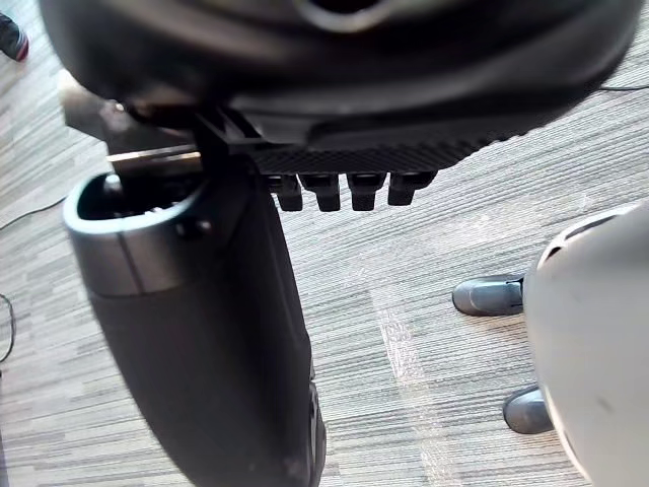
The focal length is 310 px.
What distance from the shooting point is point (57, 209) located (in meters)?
0.908

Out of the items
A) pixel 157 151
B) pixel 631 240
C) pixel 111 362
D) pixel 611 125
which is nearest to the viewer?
pixel 157 151

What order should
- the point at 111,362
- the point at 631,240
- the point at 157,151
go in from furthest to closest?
the point at 111,362 → the point at 631,240 → the point at 157,151

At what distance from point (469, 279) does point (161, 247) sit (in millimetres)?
553

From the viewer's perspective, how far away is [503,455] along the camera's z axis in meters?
0.495

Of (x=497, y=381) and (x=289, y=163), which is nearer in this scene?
(x=289, y=163)

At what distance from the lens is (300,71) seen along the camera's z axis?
4.2cm

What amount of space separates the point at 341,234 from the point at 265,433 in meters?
0.556

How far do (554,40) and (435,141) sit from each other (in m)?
0.022

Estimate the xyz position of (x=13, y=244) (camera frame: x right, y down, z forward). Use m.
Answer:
(-1.039, -0.016, 0.970)

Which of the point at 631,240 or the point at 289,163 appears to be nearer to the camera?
the point at 289,163

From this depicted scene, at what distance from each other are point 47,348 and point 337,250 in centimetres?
94.0

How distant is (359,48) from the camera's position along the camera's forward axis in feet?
0.132

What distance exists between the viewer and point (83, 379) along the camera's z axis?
2.708 ft

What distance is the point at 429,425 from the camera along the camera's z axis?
533 millimetres

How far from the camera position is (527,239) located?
50.1 centimetres

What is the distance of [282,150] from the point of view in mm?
62

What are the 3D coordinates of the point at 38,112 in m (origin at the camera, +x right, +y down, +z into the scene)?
(-0.976, -0.454, 0.983)

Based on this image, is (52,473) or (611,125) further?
(52,473)

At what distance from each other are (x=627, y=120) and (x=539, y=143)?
0.127 meters

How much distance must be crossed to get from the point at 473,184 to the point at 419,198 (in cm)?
9.3

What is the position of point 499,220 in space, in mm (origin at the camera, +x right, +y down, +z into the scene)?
(284, -48, 518)

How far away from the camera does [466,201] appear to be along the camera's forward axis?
1.766ft
